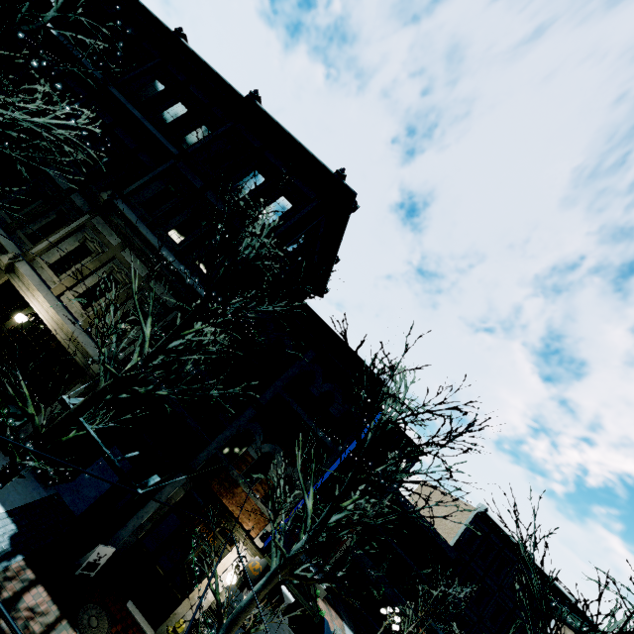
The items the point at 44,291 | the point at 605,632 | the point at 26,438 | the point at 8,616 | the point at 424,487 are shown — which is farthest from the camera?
the point at 424,487

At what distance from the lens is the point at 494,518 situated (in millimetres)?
28703

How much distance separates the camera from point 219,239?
6.41 metres

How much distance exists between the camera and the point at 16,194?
12039 millimetres

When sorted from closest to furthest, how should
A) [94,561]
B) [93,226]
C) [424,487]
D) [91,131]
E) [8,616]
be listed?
[8,616] → [94,561] → [93,226] → [91,131] → [424,487]

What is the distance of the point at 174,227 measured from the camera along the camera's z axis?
1196 cm

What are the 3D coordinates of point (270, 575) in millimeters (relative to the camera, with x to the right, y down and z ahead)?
(-1006, 5635, 6922)

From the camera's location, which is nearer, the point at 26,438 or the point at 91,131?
the point at 26,438

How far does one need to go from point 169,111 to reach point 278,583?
56.4ft

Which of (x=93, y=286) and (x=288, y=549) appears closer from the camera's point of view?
(x=288, y=549)

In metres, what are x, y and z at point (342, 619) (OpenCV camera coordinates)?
(1.73, 20.72, 21.70)

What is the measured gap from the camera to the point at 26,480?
9266 mm

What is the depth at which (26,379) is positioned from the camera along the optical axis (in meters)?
10.1

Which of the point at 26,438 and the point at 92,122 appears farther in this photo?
the point at 92,122

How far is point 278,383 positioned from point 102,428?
5.02m

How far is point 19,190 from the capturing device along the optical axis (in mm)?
12125

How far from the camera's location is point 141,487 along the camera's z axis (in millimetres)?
7398

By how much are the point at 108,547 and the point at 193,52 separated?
18.6 m

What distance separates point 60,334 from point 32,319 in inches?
49.8

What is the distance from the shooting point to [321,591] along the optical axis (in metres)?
21.4

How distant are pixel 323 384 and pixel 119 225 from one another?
936cm

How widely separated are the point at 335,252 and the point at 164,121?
31.1 ft

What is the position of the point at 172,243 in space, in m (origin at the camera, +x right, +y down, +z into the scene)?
(-5.32, -2.72, 11.70)
